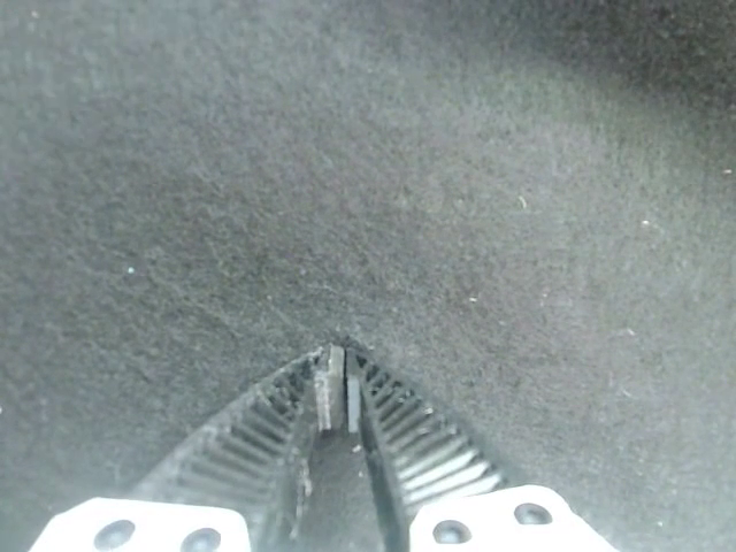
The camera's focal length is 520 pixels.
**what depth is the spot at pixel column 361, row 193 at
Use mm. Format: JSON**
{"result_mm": 129}

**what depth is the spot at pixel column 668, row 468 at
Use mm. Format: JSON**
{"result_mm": 126}

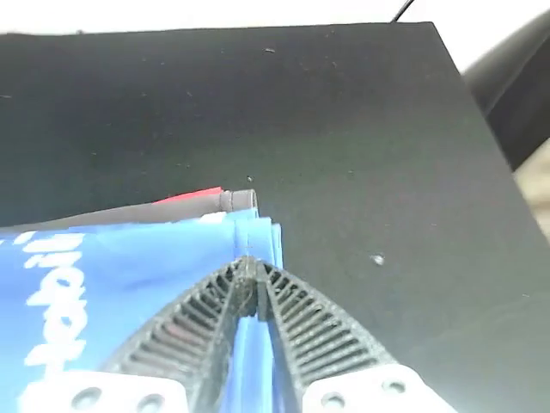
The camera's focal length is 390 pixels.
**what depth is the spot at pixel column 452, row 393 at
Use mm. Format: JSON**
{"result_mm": 280}

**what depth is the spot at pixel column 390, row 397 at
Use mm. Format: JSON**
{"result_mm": 74}

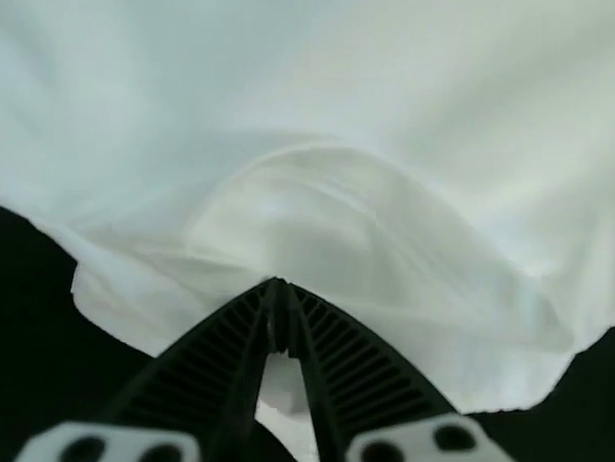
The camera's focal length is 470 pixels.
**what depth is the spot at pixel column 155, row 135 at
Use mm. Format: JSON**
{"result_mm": 128}

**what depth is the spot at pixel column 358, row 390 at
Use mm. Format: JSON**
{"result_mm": 93}

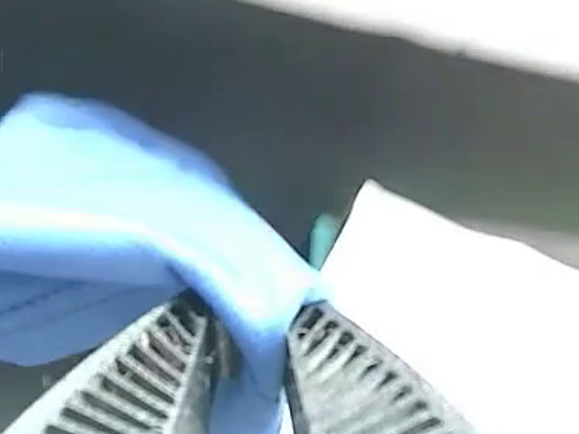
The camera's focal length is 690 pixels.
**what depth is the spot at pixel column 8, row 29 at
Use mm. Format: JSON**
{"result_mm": 435}

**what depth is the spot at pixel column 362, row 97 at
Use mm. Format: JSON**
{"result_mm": 462}

